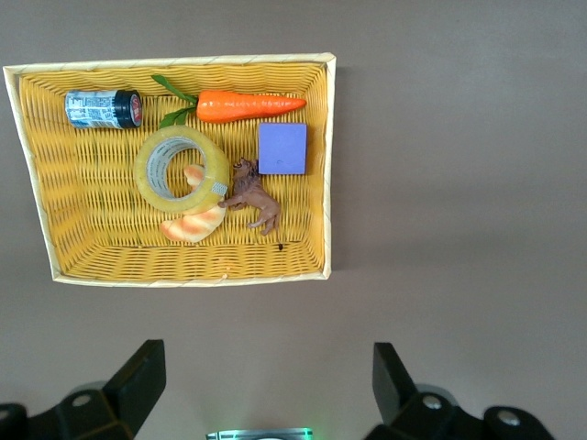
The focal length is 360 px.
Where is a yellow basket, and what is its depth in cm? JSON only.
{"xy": [105, 240], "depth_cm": 54.0}
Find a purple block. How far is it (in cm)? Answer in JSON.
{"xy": [282, 141], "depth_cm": 44.7}
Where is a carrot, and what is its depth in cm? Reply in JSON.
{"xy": [218, 107], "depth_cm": 45.8}
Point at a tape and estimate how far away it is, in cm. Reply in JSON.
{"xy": [166, 142], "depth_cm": 45.9}
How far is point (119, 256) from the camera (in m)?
0.532
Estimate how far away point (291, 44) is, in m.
0.475
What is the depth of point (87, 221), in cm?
52.7
